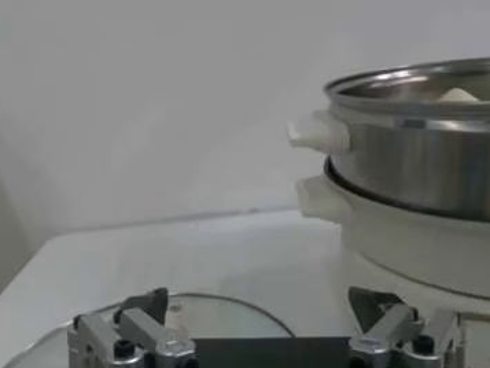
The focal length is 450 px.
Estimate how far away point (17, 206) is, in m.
0.719
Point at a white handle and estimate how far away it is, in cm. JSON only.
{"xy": [316, 132], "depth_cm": 35.0}
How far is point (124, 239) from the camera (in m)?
0.678
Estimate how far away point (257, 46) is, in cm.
64.7
